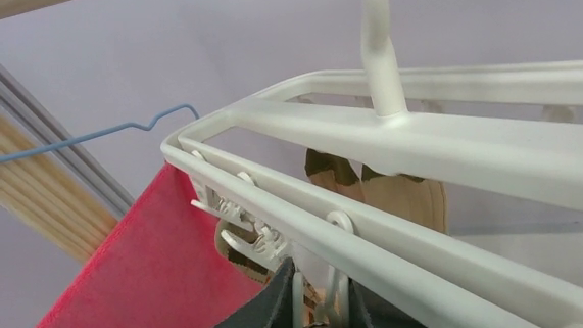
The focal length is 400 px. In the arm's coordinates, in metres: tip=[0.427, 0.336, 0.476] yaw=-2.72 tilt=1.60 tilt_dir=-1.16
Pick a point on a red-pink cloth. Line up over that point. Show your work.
Red-pink cloth: pixel (157, 281)
Going straight down, the gripper lands at: (319, 266)
Error right in the image ≈ -0.220 m
Error up in the image ≈ 0.130 m (as if seen from straight overhead; perspective puts the point's pixel below the landing spot)
Image right, in the arm's axes = (cos(yaw), sin(yaw)) = (cos(-2.72), sin(-2.72)) = (-0.912, -0.409)
Image up, in the arm's axes = (-sin(yaw), cos(yaw)) = (0.409, -0.912)
Move = error right · image right + error up · image up = -0.220 · (-0.912, -0.409) + 0.130 · (0.409, -0.912) = (0.254, -0.029) m
Goal = tip + move = (0.427, 0.336) + (0.254, -0.029) = (0.681, 0.307) m
Length of the move = √(0.254² + (-0.029)²) = 0.256 m
Lined up before the move (within 0.02 m)? 0.256 ≥ 0.02, so no
